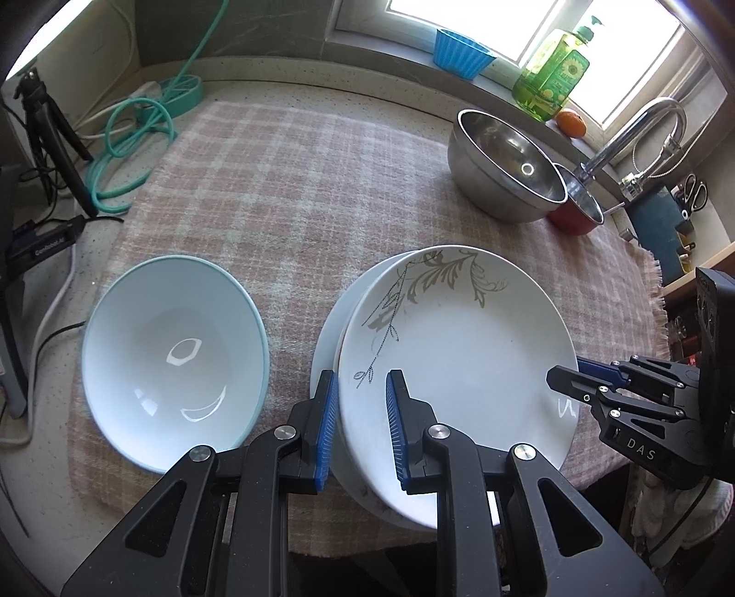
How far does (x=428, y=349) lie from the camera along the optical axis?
6.84 inches

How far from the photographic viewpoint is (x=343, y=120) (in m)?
0.286

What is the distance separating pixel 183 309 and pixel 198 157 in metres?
0.179

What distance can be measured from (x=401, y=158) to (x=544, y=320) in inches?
8.57

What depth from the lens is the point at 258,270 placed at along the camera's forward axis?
194mm

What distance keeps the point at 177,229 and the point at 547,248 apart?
0.392 metres

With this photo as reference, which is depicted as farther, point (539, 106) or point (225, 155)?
point (539, 106)

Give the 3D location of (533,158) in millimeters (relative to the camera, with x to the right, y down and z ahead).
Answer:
(206, -179, 263)

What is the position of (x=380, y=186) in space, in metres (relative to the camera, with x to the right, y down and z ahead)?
(0.017, -0.113, 0.250)

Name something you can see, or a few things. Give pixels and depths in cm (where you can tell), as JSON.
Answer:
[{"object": "steel bowl", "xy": [505, 169]}, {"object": "leaf-pattern plate", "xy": [459, 367], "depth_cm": 17.5}, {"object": "pale blue bowl", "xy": [174, 376], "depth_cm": 13.3}]

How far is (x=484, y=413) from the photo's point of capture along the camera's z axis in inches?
6.59

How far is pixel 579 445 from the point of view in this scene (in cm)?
21.1

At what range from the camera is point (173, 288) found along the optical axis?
0.128 metres

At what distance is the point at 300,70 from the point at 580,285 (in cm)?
52.3

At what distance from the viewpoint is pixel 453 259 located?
0.178 m

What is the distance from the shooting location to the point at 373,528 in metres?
0.149

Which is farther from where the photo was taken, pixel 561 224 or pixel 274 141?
pixel 561 224

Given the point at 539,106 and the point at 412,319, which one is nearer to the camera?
the point at 412,319
